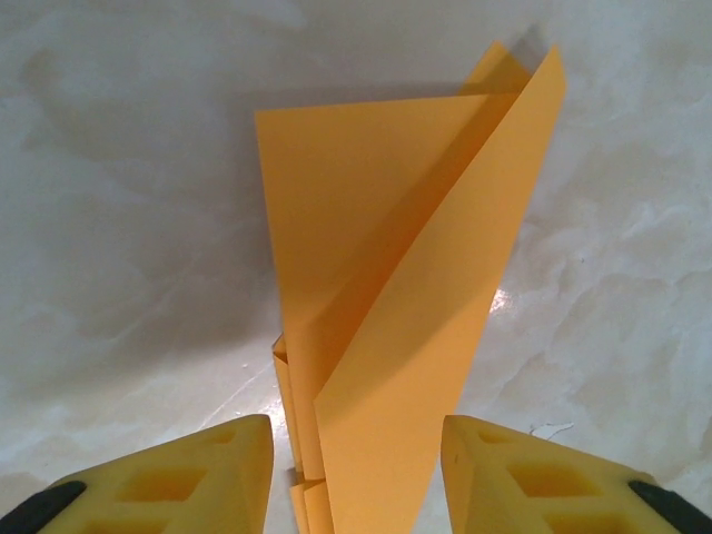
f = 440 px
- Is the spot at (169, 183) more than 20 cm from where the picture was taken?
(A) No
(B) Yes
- A
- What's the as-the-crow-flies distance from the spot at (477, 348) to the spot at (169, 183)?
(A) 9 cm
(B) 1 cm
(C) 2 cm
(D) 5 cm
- A
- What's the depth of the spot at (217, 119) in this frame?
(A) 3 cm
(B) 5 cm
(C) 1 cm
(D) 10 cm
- D
